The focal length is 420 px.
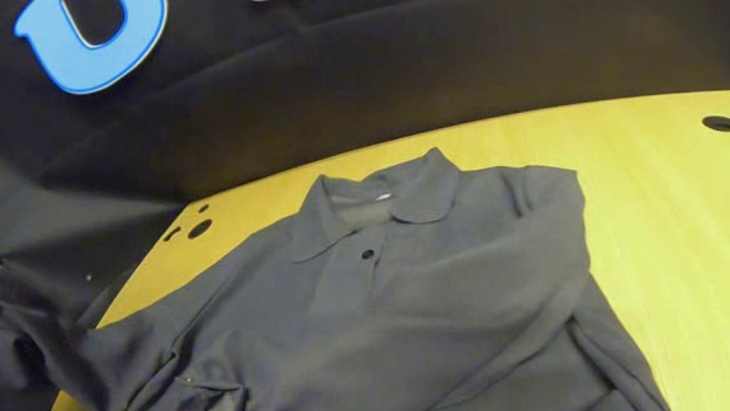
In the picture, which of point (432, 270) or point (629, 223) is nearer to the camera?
point (432, 270)

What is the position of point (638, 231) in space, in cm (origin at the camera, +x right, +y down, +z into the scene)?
(22.2, 1.7, 27.9)

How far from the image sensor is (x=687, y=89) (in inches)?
17.95

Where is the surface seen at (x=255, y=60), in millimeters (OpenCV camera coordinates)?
(-158, -230, 521)

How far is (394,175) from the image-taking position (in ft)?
1.63

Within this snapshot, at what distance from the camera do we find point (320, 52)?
0.51m

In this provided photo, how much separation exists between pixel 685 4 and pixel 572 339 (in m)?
0.52

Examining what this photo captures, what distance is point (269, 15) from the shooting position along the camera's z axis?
0.47 metres

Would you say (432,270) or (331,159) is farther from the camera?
(331,159)

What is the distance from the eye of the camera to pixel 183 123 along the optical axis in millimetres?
613

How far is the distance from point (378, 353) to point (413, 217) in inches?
8.90

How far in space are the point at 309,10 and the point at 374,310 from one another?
428mm

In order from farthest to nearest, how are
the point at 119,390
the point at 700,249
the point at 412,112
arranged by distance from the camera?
the point at 412,112, the point at 119,390, the point at 700,249

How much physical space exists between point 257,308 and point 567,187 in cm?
32.8

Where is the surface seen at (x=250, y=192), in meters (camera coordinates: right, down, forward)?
(-0.204, -0.031, 0.704)

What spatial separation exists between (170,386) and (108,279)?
1.871ft

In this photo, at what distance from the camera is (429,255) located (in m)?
0.36

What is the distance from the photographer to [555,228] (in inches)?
10.09

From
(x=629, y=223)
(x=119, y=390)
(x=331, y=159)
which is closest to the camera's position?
(x=629, y=223)

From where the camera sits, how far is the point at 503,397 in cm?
20.8

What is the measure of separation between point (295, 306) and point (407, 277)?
0.585ft

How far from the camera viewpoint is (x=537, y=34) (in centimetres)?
45.4

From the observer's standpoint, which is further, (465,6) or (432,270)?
(465,6)
